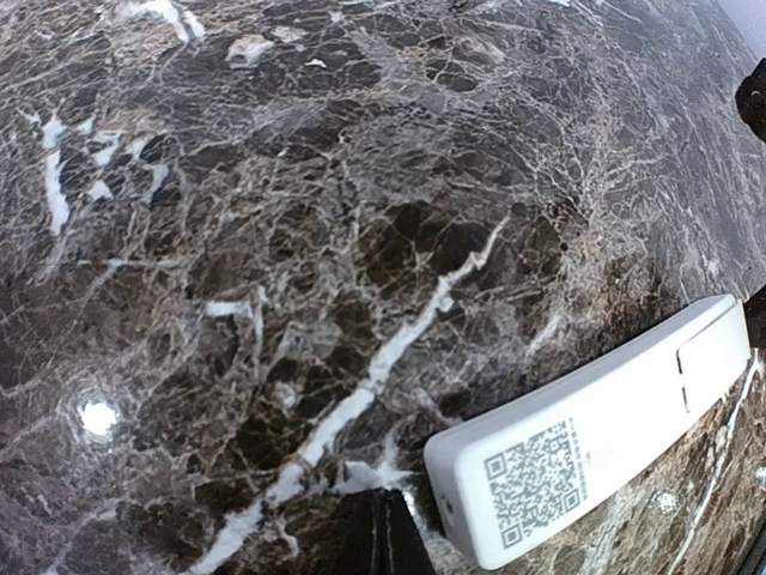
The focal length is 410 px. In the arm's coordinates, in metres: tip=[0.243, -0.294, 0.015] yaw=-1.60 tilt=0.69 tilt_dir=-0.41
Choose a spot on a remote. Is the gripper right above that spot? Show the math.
Remote: pixel (517, 472)
Where the gripper would land: (377, 502)
Gap right in the image: about 0.028 m
Gap up in the image: about 0.009 m
Image right, in the arm's axes = (cos(yaw), sin(yaw)) = (cos(-1.60), sin(-1.60)) = (-0.029, -1.000)
Image up, in the arm's axes = (-sin(yaw), cos(yaw)) = (1.000, -0.029)
Move = gap right * image right + gap up * image up = 0.028 * (-0.029, -1.000) + 0.009 * (1.000, -0.029) = (0.008, -0.028) m
Target = tip + move = (0.243, -0.294) + (0.008, -0.028) = (0.251, -0.322) m
Length of the move = sqrt(0.008^2 + (-0.028)^2) = 0.029 m
Lined up (within 0.02 m)? 0.029 >= 0.02, so no
